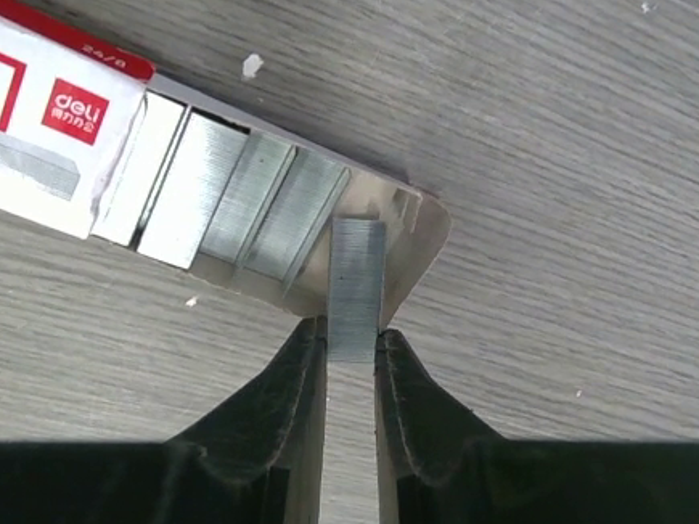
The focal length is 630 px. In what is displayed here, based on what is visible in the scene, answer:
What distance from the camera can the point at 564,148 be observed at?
0.14m

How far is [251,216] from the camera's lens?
13.9cm

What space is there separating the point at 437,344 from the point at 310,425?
8.7cm

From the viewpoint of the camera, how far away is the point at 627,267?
0.16 meters

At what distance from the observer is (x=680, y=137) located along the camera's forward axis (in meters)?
0.14

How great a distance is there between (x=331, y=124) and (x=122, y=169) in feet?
0.14

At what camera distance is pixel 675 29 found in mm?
130

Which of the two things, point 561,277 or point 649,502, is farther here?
point 561,277

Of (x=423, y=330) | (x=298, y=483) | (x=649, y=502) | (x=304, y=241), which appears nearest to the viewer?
(x=649, y=502)

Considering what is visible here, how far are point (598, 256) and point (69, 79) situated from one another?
12.9 centimetres

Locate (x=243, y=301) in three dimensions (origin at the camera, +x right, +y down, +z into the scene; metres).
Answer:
(-0.027, 0.010, 0.161)

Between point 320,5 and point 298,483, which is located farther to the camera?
point 320,5

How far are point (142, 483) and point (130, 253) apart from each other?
0.408ft

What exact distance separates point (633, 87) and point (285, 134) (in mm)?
77

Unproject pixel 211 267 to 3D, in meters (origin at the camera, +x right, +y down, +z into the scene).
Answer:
(-0.032, 0.001, 0.145)

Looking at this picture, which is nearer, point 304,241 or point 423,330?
point 304,241

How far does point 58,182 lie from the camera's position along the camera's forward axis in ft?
0.41

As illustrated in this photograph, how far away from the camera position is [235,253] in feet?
0.47

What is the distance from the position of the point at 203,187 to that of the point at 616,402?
0.14 metres

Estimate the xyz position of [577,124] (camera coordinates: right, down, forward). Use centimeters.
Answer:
(5.2, -3.1, 14.0)

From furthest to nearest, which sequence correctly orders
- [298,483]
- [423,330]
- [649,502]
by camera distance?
[423,330], [298,483], [649,502]

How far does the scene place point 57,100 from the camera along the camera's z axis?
0.12m

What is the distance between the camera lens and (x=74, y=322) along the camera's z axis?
0.526ft
